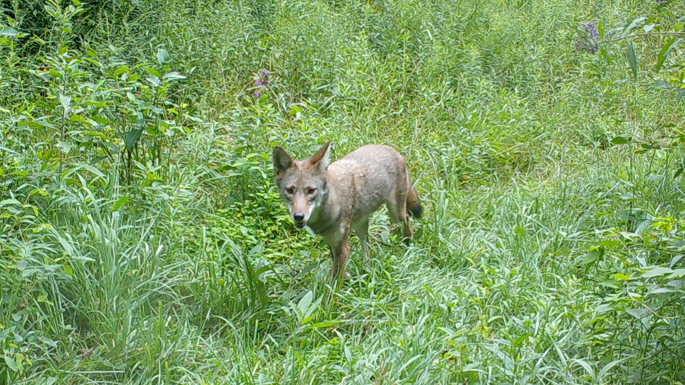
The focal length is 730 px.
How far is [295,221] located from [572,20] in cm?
656

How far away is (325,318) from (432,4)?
21.2 feet

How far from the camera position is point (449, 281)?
18.6 feet

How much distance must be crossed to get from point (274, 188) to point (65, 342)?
7.81ft

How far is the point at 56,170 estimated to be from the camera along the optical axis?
564 cm

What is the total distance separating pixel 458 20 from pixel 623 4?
276 centimetres

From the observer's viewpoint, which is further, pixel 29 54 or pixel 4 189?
pixel 29 54

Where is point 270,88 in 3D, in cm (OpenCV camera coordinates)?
(-81, -117, 829)

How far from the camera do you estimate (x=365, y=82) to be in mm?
8460

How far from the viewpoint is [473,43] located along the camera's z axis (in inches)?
390

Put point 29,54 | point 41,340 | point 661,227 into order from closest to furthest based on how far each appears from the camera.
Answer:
point 661,227
point 41,340
point 29,54

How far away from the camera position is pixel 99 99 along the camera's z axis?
6.17 metres

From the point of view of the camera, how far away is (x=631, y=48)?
3.85 metres

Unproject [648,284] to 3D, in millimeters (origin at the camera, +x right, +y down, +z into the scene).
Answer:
(1650, 495, 3903)

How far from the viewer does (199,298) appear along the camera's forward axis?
5.16m

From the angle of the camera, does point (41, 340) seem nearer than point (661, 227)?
No

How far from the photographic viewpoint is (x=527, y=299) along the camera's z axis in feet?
16.1

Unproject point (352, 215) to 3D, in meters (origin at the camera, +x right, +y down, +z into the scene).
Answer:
(0.08, 0.19, 6.02)

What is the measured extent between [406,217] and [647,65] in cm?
508

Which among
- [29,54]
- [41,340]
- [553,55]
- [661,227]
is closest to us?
[661,227]

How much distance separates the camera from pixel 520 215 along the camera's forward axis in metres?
6.42

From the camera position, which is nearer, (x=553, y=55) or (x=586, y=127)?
(x=586, y=127)

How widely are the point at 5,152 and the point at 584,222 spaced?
15.3 ft
